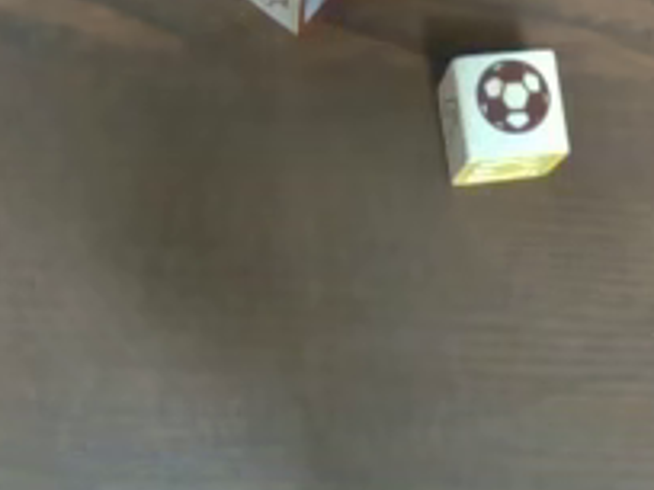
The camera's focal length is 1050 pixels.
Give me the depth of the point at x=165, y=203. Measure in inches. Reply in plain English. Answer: The point at x=165, y=203 sits 12.5 in from the camera.
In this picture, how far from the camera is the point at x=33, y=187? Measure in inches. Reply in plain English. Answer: From the viewpoint of this photo, the point at x=33, y=187 is 12.5 in away.
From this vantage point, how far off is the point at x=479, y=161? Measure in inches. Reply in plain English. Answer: Measured from the camera, the point at x=479, y=161 is 11.6 in away.
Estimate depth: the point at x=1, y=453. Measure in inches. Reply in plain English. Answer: Relative to the camera, the point at x=1, y=453 sits at a depth of 11.9 in.
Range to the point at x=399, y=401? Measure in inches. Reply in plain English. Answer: In this image, the depth of the point at x=399, y=401 is roughly 12.2 in.
